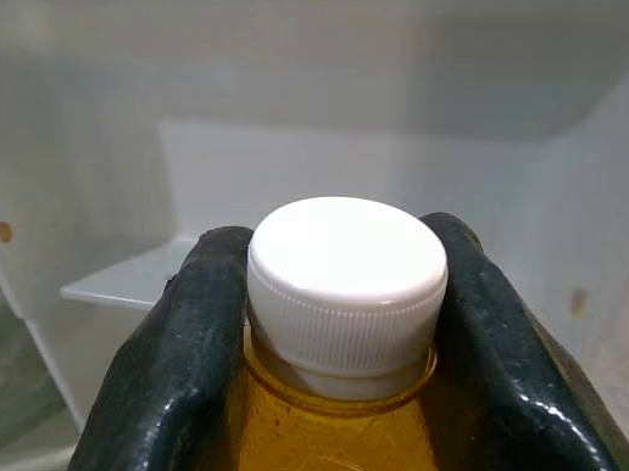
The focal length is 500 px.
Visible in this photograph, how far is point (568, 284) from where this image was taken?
25.5 cm

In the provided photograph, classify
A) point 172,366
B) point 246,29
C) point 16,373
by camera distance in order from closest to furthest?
point 172,366 < point 246,29 < point 16,373

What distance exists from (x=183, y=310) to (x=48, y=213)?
30.2cm

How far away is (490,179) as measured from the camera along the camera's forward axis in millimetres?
276

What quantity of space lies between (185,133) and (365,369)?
0.264 metres

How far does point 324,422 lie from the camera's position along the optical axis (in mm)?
71

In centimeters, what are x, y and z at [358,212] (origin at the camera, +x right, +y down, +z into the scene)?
(0.7, -0.4, 8.0)

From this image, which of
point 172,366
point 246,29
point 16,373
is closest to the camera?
point 172,366

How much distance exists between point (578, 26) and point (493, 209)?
0.108 metres

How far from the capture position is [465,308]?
70 mm

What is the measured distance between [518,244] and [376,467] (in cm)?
24.6

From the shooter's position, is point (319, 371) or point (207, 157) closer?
point (319, 371)

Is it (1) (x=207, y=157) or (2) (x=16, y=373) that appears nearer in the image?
(1) (x=207, y=157)

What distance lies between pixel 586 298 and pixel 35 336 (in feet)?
1.135

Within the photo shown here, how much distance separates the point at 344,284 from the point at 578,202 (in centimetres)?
22.1

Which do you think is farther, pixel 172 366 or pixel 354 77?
pixel 354 77

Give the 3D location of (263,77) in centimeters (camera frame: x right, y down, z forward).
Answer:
(-2.8, -8.7, 26.6)

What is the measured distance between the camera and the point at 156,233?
1.156ft

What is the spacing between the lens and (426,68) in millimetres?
246

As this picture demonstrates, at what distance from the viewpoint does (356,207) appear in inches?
3.21

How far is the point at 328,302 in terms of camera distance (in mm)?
62

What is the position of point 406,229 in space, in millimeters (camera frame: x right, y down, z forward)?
(14, -1, 76)

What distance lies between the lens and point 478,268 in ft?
0.251
